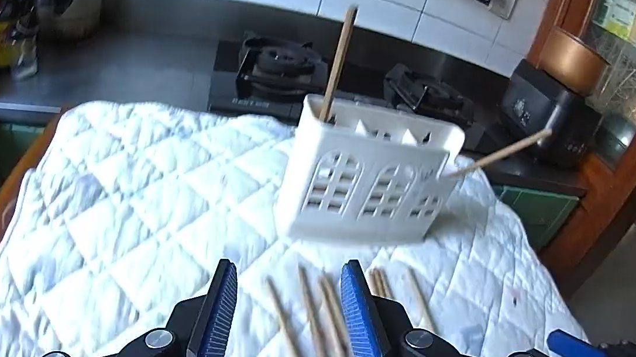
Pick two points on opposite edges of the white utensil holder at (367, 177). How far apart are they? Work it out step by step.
Actual size ≈ 15.3 cm
Opposite edges: (357, 243), (383, 107)
Size in pixels = √((383 − 357)² + (243 − 107)²) = 138 px
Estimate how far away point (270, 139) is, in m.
0.543
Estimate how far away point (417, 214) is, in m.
0.398
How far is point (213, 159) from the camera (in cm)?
47.2
